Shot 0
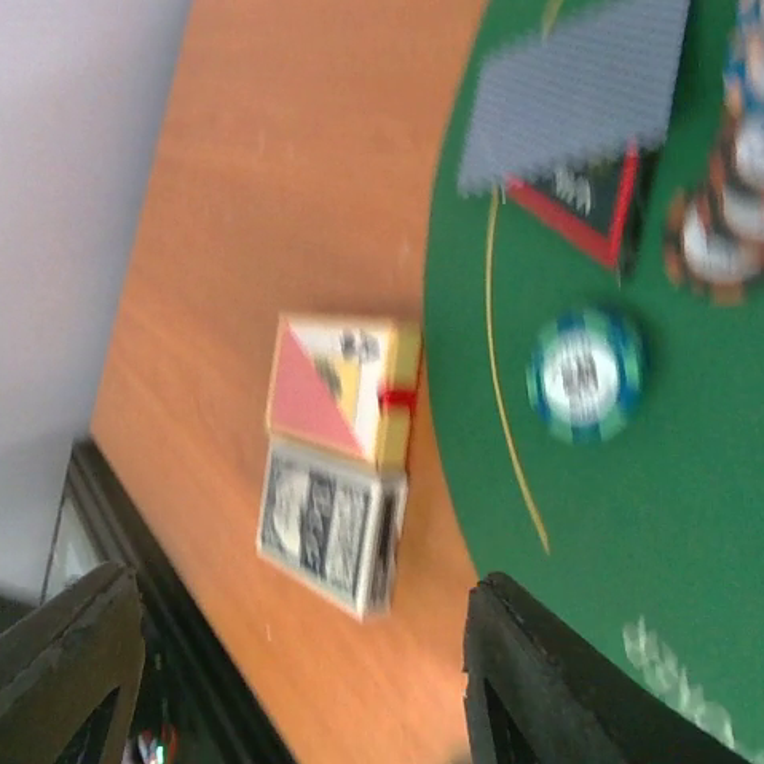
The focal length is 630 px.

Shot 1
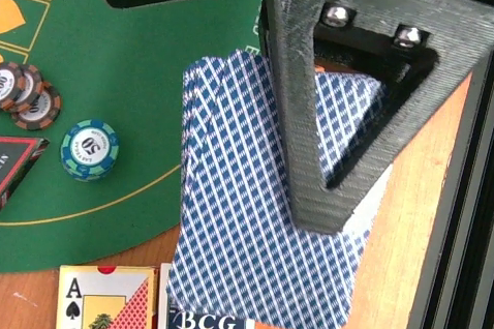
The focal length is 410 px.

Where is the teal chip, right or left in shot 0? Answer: right
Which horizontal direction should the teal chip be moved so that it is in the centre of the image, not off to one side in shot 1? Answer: right
